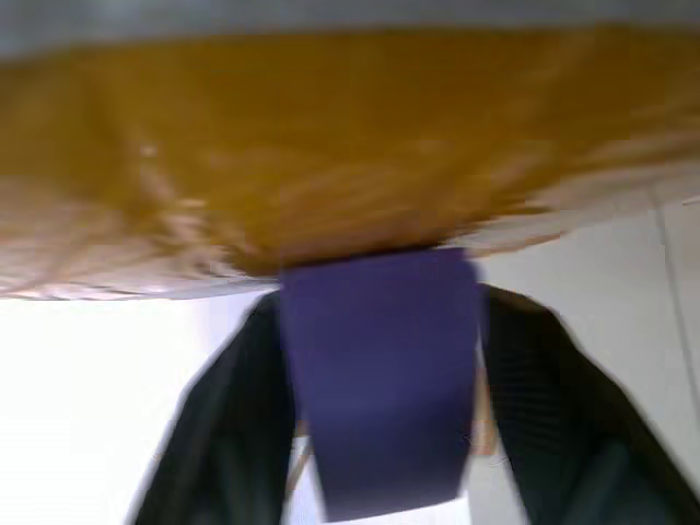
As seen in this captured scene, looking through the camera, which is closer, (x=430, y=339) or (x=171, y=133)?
(x=171, y=133)

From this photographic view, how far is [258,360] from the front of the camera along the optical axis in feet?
0.236

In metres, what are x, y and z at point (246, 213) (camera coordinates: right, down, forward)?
(-0.014, -0.007, 0.061)

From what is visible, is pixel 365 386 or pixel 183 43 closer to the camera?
pixel 183 43

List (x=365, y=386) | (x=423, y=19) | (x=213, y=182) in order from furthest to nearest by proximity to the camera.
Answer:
(x=365, y=386), (x=213, y=182), (x=423, y=19)

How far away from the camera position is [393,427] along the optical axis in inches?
3.02

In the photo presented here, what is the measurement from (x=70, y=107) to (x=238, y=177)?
1.8 cm

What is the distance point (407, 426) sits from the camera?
0.077 metres

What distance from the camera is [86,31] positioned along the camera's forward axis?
0.031 metres

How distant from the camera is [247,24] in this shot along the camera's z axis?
0.103ft

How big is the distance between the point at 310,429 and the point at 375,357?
0.019 metres

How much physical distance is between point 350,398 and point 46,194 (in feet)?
0.175

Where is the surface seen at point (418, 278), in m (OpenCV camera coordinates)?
(0.011, 0.002, 0.069)

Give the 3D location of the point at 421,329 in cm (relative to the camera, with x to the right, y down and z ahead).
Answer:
(1.2, 1.1, 7.0)

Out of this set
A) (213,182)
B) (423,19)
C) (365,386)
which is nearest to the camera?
(423,19)

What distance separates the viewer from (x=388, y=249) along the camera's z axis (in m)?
0.071

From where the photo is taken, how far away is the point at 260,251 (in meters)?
0.068

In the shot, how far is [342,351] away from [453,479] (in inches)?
1.51

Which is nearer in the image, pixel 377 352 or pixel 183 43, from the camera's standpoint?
pixel 183 43

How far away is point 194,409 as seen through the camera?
0.213 ft

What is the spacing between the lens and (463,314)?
2.74 inches
